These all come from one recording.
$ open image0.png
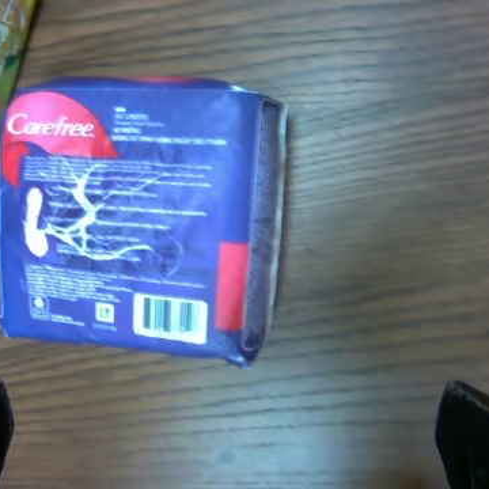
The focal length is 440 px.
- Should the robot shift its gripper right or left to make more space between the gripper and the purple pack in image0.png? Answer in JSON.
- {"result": "right"}
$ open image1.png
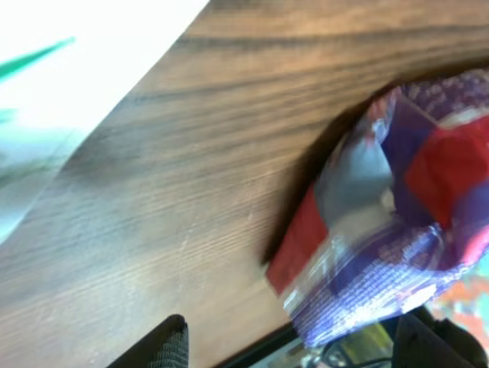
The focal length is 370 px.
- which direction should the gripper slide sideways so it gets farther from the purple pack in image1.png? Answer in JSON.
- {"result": "left"}
